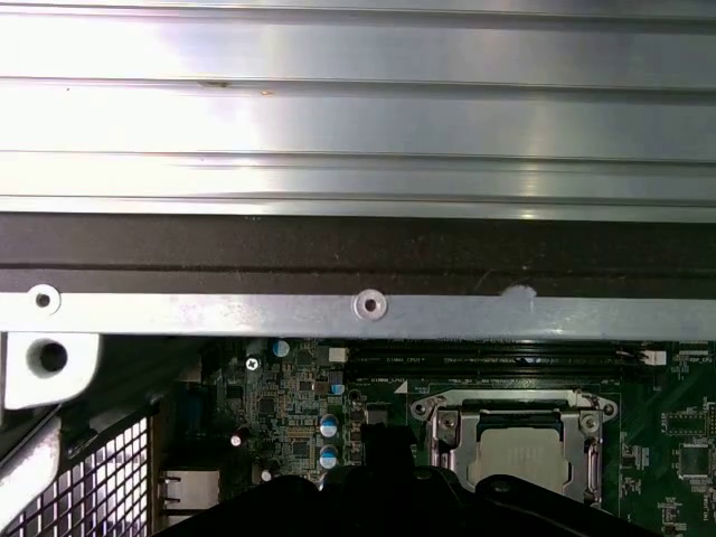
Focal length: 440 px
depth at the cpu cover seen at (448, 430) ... 21.2 cm
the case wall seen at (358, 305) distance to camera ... 6.8 cm
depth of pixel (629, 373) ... 21.3 cm
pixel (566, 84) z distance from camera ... 24.0 cm
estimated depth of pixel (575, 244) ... 6.7 cm
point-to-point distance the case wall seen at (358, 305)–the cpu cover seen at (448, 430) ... 16.6 cm
